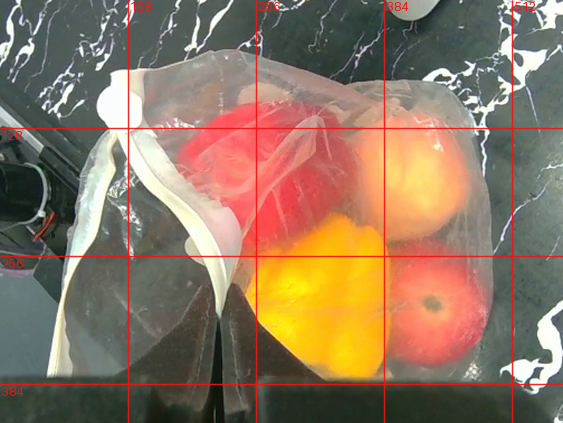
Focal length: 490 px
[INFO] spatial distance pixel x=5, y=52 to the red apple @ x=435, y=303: 55.2 cm
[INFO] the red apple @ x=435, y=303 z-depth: 23.8 cm
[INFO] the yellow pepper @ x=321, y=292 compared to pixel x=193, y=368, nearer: pixel x=193, y=368
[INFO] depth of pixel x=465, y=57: 34.5 cm
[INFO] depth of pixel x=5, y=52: 54.1 cm
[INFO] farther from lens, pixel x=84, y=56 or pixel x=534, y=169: pixel x=84, y=56
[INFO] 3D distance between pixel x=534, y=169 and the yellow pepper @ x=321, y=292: 19.8 cm
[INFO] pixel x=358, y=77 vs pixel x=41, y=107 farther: pixel x=41, y=107
